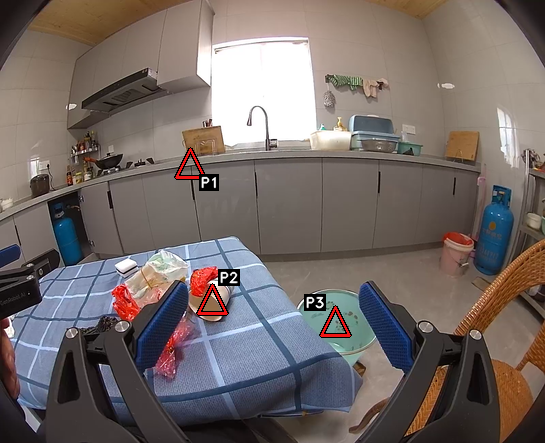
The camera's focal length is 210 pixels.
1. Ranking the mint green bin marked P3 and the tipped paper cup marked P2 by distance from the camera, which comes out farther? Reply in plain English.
the mint green bin
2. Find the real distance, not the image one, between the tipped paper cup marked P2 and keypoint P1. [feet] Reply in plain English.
Around 3.8 feet.
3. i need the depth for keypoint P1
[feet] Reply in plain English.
Somewhere near 4.2 feet.
